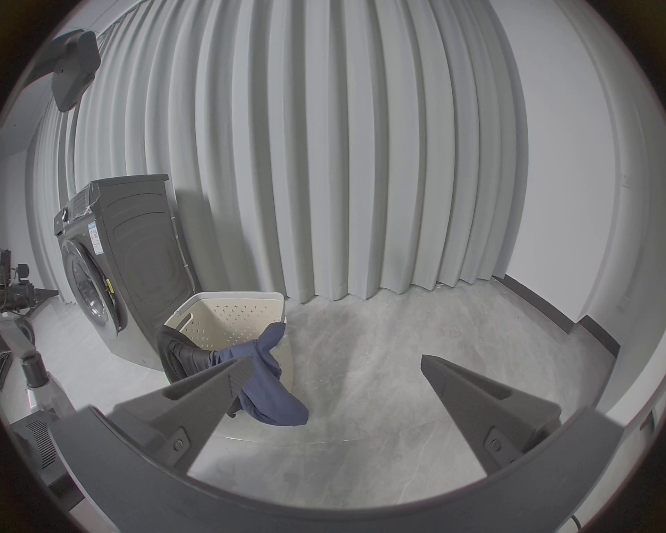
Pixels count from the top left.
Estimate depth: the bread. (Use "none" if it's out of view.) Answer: none
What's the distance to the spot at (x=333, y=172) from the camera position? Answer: 80.8 cm
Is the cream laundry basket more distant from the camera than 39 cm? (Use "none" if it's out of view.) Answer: yes
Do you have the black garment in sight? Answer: yes
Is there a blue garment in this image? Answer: yes
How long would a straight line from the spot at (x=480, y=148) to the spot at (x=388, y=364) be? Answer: 134.1 cm
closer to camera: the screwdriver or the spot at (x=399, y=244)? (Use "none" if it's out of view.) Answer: none
